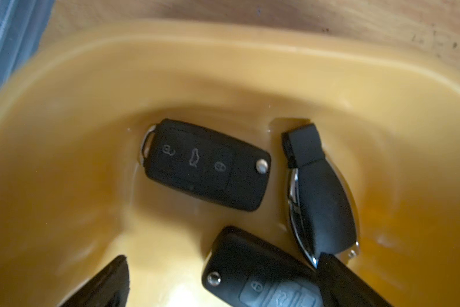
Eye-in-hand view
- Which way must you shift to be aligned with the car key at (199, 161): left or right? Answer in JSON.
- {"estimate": "left"}
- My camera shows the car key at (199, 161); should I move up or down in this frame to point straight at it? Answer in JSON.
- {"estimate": "up"}
